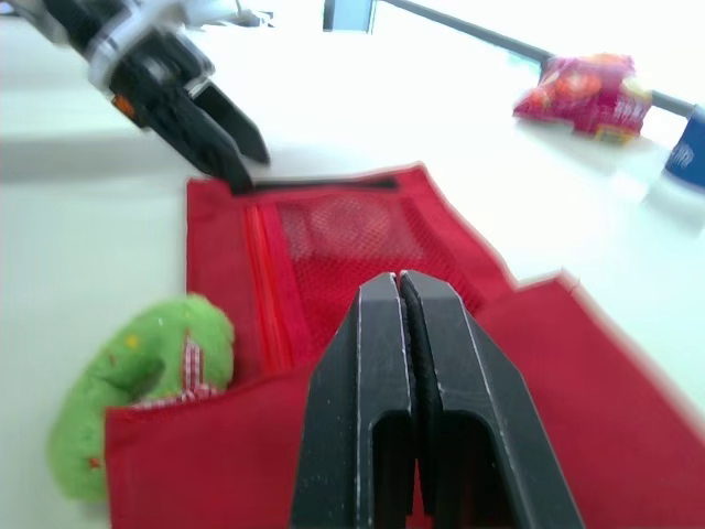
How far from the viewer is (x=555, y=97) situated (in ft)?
1.61

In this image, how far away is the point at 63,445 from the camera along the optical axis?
0.468 feet

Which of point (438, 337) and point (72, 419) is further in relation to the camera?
point (72, 419)

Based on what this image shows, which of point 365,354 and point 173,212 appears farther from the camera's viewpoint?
point 173,212

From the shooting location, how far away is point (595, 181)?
0.41 meters

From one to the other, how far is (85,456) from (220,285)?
10.0 cm

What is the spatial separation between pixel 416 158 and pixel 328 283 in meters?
0.20

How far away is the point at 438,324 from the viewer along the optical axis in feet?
0.23

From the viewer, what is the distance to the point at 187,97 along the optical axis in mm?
282

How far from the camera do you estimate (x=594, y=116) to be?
47.4cm

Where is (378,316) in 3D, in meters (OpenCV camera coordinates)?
(0.004, 0.009, 0.072)

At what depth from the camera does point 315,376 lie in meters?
0.07

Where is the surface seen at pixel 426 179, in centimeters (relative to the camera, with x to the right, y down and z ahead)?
(6.0, -6.7, 34.7)

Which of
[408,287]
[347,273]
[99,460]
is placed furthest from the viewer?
[347,273]

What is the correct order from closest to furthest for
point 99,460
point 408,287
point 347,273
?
point 408,287 < point 99,460 < point 347,273

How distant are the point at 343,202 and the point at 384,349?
0.24 metres

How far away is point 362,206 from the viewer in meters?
0.30

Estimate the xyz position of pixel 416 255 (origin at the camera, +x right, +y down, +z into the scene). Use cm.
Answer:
(3.9, -0.5, 26.1)

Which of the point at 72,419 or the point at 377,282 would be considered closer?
the point at 377,282

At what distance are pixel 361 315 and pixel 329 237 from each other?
19.4 cm

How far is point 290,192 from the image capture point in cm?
29.7

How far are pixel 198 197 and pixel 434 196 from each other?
0.17 m

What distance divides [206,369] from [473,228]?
0.21 m
